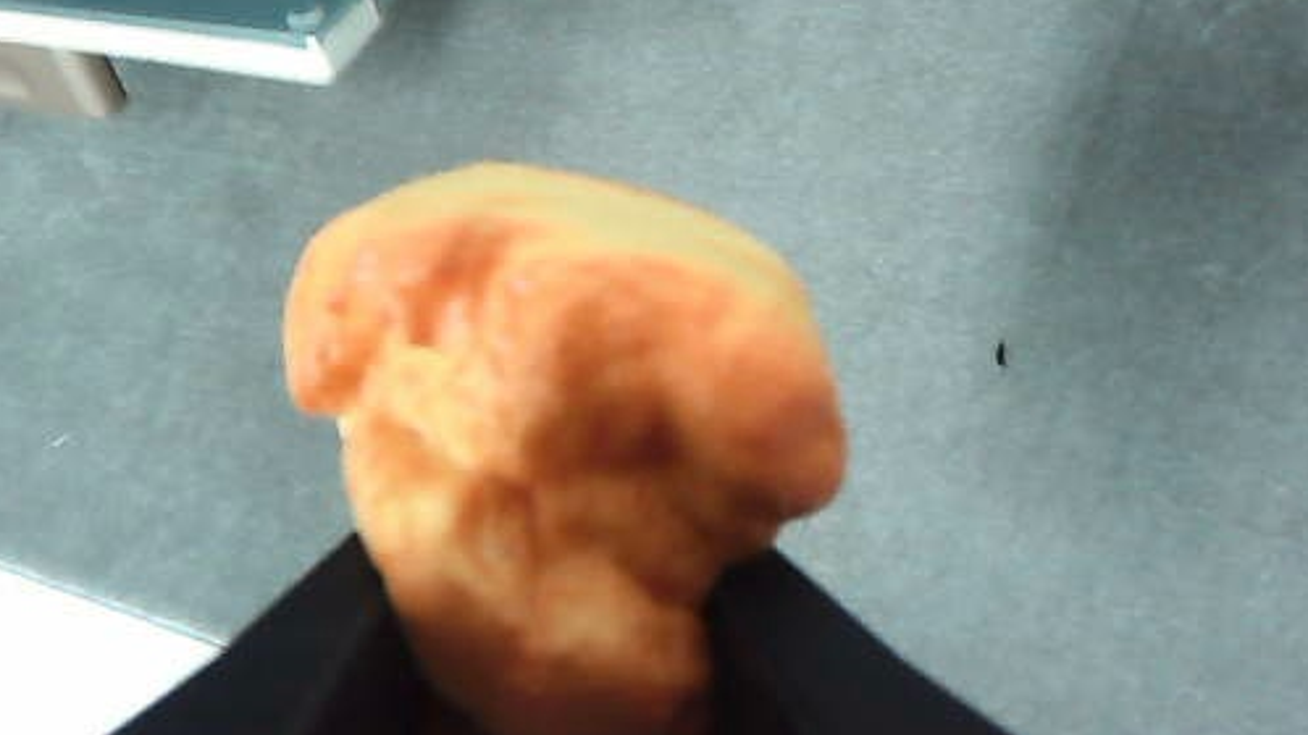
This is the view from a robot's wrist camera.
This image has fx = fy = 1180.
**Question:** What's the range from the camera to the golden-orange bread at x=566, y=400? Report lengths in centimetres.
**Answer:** 8.7

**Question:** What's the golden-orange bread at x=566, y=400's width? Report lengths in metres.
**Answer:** 0.040

